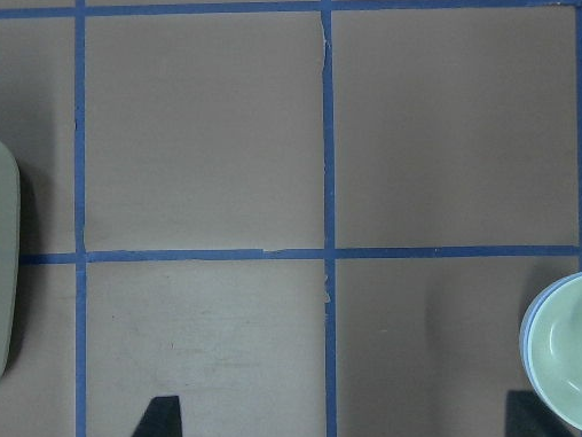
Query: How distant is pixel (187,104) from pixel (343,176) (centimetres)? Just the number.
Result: 16.0
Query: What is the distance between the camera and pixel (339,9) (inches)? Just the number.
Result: 19.4
